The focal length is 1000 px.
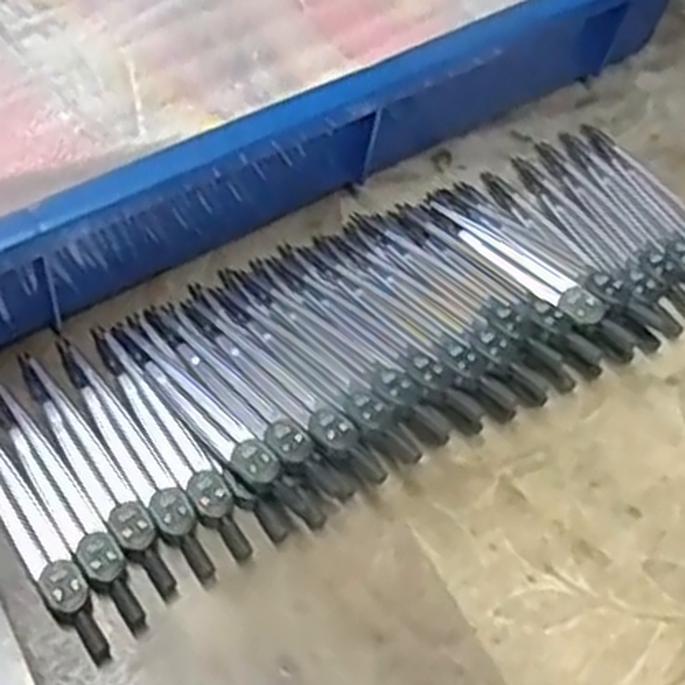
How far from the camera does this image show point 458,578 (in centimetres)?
35.8

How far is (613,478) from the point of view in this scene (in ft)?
1.266

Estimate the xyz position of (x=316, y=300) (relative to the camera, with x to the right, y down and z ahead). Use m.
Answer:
(-0.011, -0.017, 0.407)

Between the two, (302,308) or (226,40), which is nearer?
(302,308)

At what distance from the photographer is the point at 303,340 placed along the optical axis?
0.393 metres

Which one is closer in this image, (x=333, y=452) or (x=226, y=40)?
(x=333, y=452)

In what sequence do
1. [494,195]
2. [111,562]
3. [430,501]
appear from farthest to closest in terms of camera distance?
[494,195]
[430,501]
[111,562]

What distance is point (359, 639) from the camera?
13.47 inches

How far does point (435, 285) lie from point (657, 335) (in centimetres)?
9.2

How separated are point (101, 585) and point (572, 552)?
16.5 centimetres

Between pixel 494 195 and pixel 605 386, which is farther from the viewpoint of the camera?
pixel 494 195

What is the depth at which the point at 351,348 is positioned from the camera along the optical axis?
389 millimetres

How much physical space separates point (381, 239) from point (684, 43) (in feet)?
0.723

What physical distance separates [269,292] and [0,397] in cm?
11.4

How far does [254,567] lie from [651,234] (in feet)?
0.744

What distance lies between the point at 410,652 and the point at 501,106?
26.2cm

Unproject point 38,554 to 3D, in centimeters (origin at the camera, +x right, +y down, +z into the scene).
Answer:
(-10.2, 7.1, 33.5)

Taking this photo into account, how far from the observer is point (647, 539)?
373 millimetres

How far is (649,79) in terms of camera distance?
1.679 ft

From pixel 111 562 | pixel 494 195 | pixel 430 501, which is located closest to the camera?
pixel 111 562

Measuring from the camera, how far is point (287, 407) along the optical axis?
368 millimetres

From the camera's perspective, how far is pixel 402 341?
0.391 metres

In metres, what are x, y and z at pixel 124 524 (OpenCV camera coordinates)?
(-0.075, 0.062, 0.344)
